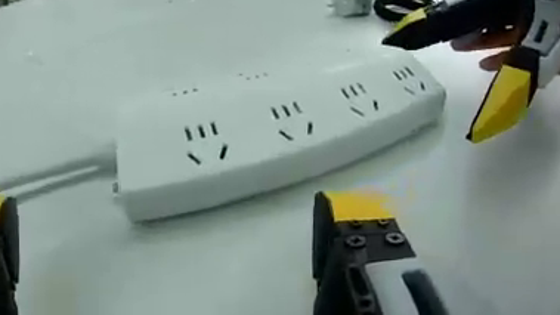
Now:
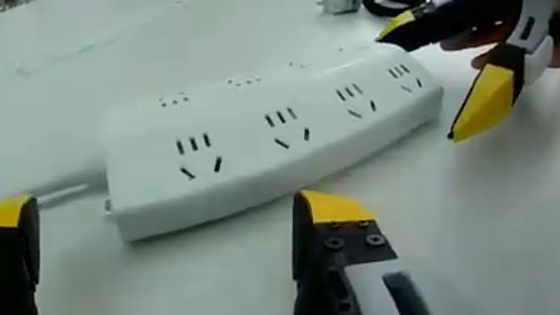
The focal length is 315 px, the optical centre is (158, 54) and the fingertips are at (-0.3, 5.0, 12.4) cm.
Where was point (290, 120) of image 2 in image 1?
[295, 114]
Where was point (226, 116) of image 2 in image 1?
[234, 107]
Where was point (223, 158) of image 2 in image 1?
[229, 147]
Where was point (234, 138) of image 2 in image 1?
[240, 128]
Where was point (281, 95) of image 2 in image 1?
[287, 90]
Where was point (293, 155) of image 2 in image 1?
[298, 147]
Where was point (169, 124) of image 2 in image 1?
[178, 113]
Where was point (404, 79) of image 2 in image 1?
[407, 81]
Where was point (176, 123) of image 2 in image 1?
[185, 112]
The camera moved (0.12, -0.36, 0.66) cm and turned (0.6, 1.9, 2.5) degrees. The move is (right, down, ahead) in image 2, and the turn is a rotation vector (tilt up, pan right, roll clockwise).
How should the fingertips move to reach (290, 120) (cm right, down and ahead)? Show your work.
Match in image 1: (295, 114)
Lens distortion: too large to triangulate
Estimated depth ≈ 14.0 cm
Right of the camera ≈ 6.4 cm
Down from the camera ≈ 3.2 cm
Offset = (right, down, depth) - fingertips = (6.4, 3.2, 14.0) - (-0.3, 5.0, 12.4) = (6.7, -1.8, 1.6) cm
Between the fingers? no
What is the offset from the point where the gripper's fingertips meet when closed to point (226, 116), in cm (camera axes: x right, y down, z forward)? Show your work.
Match in image 1: (234, 107)
Lens distortion: small
With the camera's turn undone = (234, 107) rotated by (-0.6, -1.9, -2.5) degrees = (225, 107)
Shift in y = 107 - 116 = -9 px, too small to triangulate
Estimated depth ≈ 15.1 cm
Right of the camera = (x - centre x) × depth / focal length = (226 - 158) × 15.1 / 315 = 3.3 cm
Down from the camera = (y - centre y) × depth / focal length = (116 - 54) × 15.1 / 315 = 3.0 cm
Offset = (right, down, depth) - fingertips = (3.3, 3.0, 15.1) - (-0.3, 5.0, 12.4) = (3.6, -2.0, 2.7) cm
Between the fingers? no
